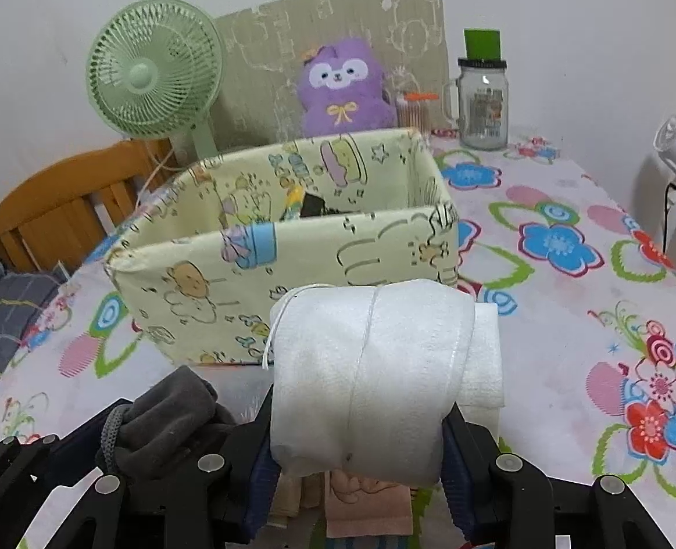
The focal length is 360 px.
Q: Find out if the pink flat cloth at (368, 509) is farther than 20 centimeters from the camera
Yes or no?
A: No
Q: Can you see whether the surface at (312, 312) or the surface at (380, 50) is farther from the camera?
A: My answer is the surface at (380, 50).
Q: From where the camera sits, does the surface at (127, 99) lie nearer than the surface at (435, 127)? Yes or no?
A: Yes
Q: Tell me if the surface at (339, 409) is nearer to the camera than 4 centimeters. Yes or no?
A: No
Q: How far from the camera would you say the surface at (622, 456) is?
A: Looks like 12.5 centimeters.
